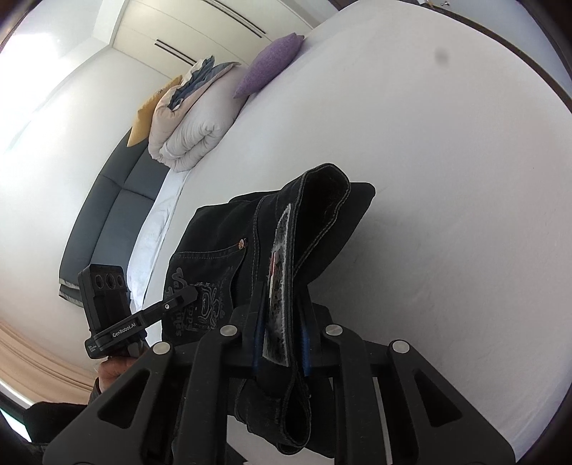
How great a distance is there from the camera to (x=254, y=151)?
1.781 feet

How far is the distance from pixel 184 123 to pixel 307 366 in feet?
3.864

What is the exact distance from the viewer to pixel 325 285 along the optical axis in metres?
0.206

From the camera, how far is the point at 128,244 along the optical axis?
4.503ft

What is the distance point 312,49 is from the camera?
64.0 cm

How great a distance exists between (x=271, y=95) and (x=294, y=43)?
312mm

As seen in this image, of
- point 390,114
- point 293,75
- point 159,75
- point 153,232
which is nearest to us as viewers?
point 390,114

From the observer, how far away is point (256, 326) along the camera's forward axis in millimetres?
84

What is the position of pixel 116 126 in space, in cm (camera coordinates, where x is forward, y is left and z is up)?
(148.3, 157.7, 99.4)

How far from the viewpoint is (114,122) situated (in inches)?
57.75

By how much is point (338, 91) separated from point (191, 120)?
849 millimetres

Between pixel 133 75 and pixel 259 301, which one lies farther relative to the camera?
pixel 133 75

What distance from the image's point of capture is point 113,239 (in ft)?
4.277

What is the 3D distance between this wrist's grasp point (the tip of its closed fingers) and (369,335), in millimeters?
84

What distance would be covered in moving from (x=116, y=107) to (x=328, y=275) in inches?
97.52

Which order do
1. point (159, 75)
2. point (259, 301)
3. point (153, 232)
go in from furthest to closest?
1. point (159, 75)
2. point (153, 232)
3. point (259, 301)

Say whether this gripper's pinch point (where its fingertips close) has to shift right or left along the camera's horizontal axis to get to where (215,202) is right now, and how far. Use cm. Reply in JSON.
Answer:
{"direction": "left", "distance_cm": 19.2}

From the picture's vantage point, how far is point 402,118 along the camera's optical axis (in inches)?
8.09

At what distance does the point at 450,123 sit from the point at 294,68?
73.8 cm

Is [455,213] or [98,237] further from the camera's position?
[98,237]

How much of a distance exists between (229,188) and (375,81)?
43.5 cm

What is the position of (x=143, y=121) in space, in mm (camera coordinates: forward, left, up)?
(936, 769, 611)

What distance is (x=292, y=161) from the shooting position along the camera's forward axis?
369mm

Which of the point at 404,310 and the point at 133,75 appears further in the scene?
the point at 133,75

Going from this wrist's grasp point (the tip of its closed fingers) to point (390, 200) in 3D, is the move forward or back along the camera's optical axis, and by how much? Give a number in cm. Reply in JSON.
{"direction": "forward", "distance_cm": 6.0}

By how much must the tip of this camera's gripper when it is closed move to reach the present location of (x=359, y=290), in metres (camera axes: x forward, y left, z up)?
(0.046, -0.065, -0.014)

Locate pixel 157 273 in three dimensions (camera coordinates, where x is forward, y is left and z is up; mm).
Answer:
(947, 611, -206)
